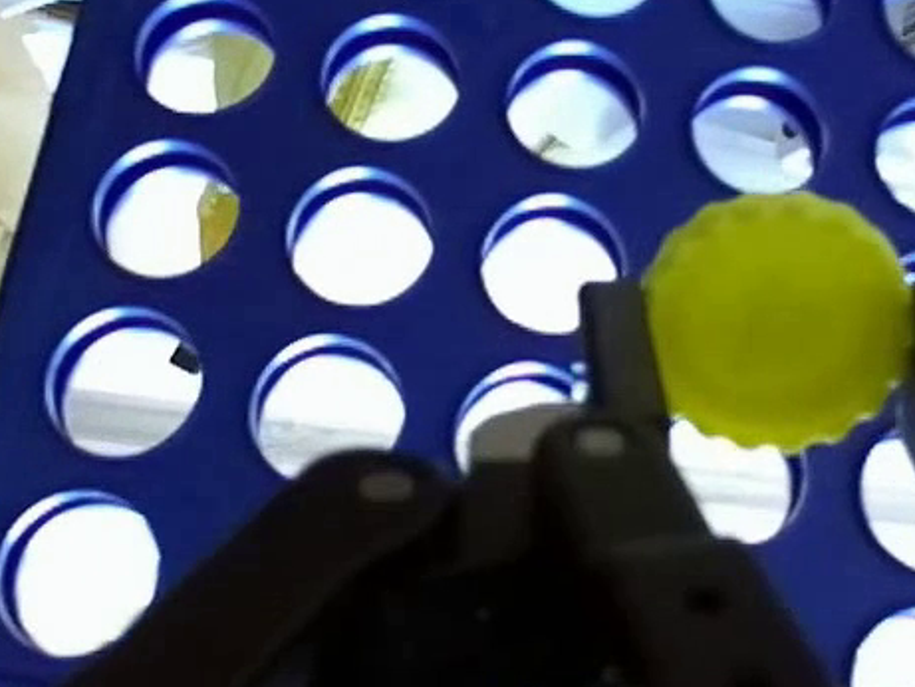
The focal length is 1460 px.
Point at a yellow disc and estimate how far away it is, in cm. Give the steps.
Location: (775, 280)
Edge pixels: (756, 195), (806, 444)
Size in the image = √((806 − 756)² + (444 − 195)²) = 254 px
True size ≈ 2.8 cm
Distance from the camera = focal length × true size ÷ size in the image = 1460 × 2.8 ÷ 254 = 16.1 cm
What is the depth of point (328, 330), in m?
0.248
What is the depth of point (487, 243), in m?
0.255
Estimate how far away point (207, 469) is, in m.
0.242
